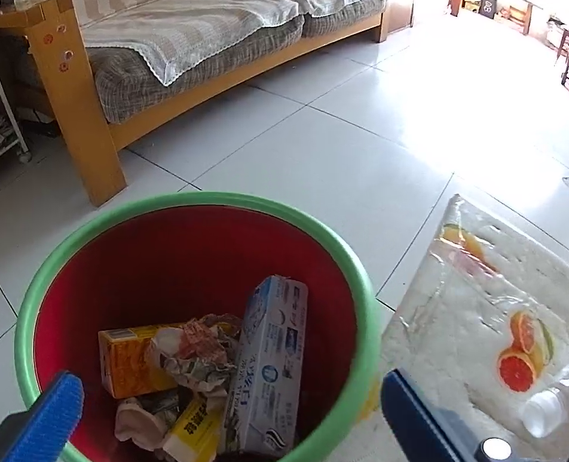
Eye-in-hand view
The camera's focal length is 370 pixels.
> Between the surface at (239, 108) and the surface at (305, 255), what's closest to the camera? Answer in a sentence.
I'd say the surface at (305, 255).
> Please report how much more distance separates the camera from the surface at (369, 206) than from the surface at (131, 320). Answer in a sentence.
The surface at (369, 206) is 0.65 meters farther back.
> How far does the camera sit from the surface at (305, 159)? Tell me briefly.
Looks like 1.10 meters.
> Estimate the true distance between the surface at (305, 255) and the surface at (247, 173). Answer in a sentence.
My estimate is 0.79 meters.
> What's the camera depth reading for the surface at (315, 154)? Tell me briefly.
Looks like 1.12 meters.
> Quick one: depth of the surface at (247, 173)? Tell me briefly.
Roughly 1.04 meters from the viewpoint.
